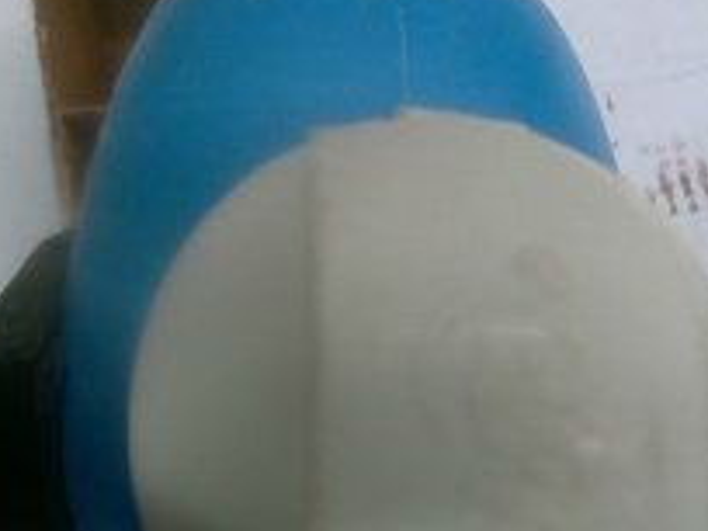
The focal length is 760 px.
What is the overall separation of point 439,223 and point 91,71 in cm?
31.5

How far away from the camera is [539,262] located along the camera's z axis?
6.2 cm

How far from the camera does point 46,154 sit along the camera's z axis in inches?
16.03

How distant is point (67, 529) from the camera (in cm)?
7.7

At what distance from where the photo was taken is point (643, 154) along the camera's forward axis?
1.459 ft

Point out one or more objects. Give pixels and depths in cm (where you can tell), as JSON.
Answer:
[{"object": "white cap", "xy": [428, 383], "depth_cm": 5.7}, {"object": "bottle", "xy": [324, 32]}]

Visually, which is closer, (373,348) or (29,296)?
(373,348)

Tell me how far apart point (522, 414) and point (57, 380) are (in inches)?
1.85

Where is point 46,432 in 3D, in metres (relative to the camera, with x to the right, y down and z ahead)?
(-0.031, 0.017, 0.074)

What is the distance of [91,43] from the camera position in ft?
1.14

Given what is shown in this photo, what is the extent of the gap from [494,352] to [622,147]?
0.42m

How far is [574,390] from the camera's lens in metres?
0.06

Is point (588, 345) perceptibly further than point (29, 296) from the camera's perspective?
No

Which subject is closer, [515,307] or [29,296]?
[515,307]

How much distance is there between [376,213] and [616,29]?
0.43m

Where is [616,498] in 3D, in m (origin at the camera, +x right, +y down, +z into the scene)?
(0.018, 0.017, 0.058)

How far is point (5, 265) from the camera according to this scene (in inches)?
15.98

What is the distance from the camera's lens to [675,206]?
44.8 centimetres
